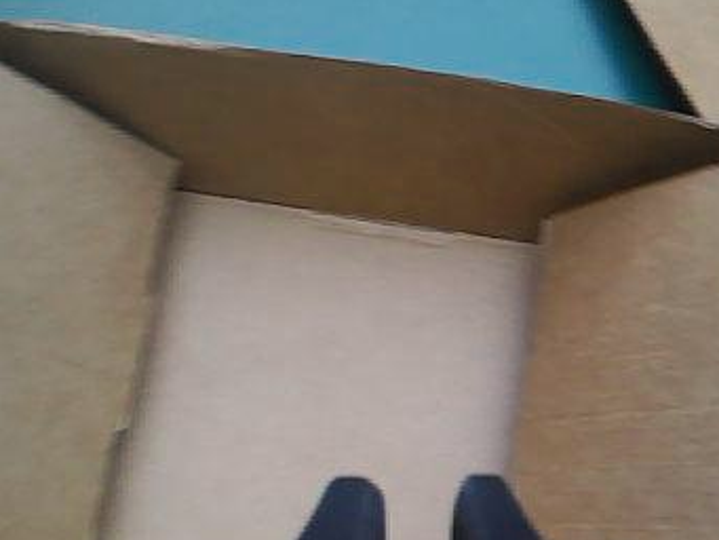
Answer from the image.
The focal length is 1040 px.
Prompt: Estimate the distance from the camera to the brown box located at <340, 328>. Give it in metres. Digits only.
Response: 0.432

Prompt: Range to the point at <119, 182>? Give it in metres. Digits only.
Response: 0.397

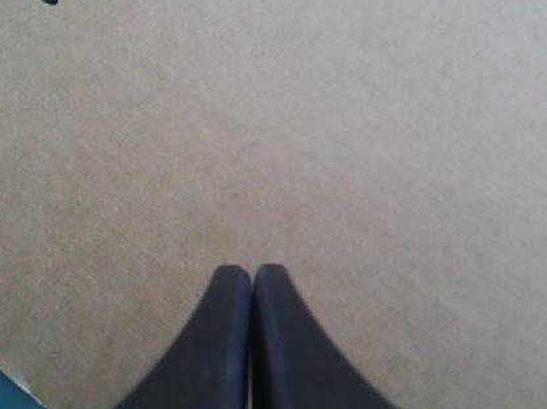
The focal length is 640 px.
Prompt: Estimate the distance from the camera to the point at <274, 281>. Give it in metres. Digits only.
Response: 0.111

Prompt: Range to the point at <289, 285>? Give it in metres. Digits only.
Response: 0.108

